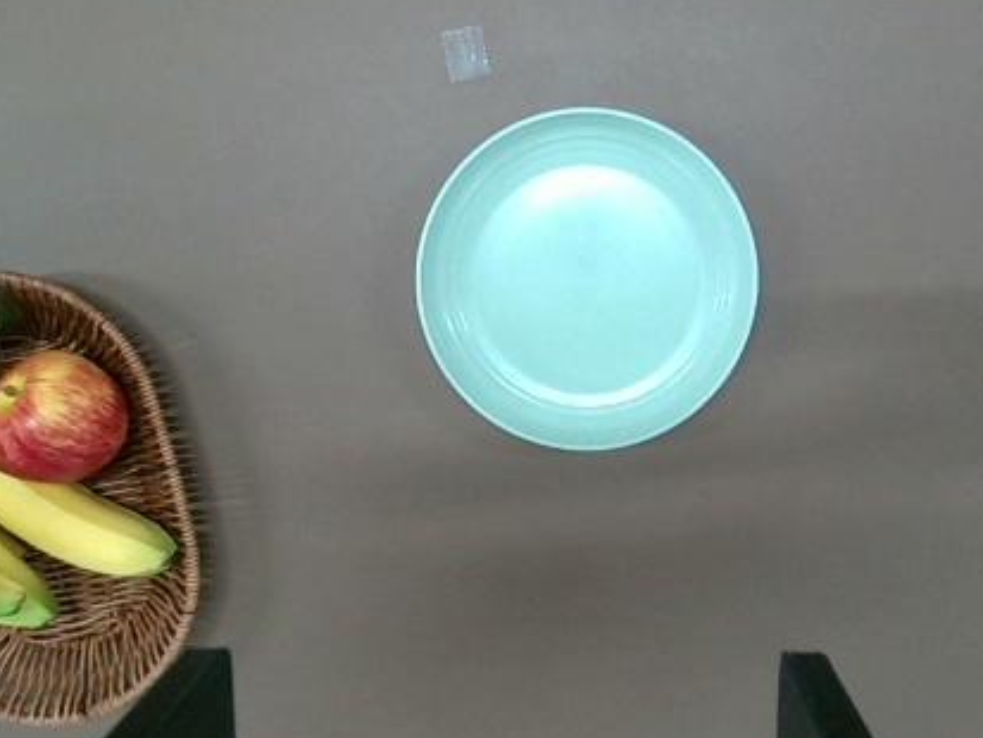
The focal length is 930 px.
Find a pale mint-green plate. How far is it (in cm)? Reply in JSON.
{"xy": [589, 274], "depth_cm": 55.3}
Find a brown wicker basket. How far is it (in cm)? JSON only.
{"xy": [117, 632], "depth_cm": 57.6}
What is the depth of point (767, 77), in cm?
54.2
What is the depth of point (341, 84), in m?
0.550
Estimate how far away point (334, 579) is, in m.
0.579
